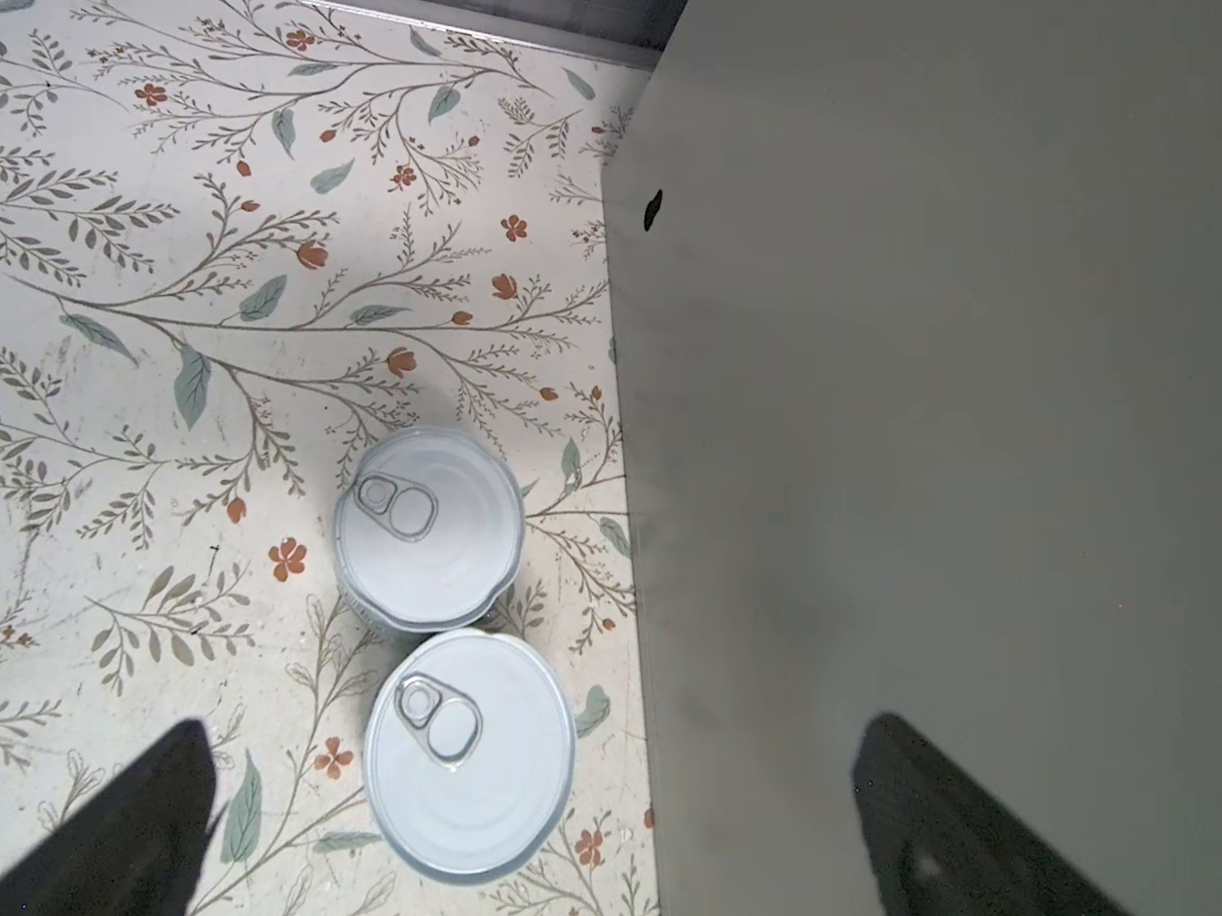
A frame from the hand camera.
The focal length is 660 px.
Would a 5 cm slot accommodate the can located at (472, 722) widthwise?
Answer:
No.
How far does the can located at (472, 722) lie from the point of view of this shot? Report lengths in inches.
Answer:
9.2 in.
